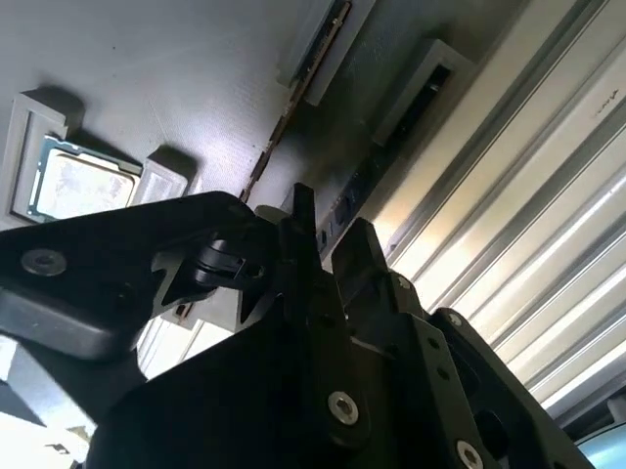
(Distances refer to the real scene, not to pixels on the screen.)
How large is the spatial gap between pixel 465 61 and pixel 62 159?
0.474ft

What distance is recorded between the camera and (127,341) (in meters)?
0.066

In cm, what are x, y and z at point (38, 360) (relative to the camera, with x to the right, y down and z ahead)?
(-4.4, 2.0, 6.1)

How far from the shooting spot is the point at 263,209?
4.90 inches

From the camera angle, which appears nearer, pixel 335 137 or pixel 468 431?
pixel 468 431

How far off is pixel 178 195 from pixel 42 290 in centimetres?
9.5

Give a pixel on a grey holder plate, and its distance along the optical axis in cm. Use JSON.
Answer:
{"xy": [164, 183], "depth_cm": 14.9}

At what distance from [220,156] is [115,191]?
0.045 m

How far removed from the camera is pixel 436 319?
11.3 cm

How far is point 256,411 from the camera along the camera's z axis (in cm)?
6.5

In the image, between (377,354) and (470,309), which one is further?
(470,309)

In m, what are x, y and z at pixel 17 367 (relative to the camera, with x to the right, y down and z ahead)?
(-0.048, 0.022, 0.062)

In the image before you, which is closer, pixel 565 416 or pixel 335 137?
pixel 335 137

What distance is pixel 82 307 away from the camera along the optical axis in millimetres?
64

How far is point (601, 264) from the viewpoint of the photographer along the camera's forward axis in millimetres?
182

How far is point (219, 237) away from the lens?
0.331 ft

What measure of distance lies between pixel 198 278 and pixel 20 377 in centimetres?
4.4

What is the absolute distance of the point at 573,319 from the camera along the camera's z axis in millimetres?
198

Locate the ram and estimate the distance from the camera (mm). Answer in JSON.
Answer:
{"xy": [291, 103], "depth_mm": 135}

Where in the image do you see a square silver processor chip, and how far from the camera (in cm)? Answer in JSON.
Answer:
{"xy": [82, 187], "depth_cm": 15.1}
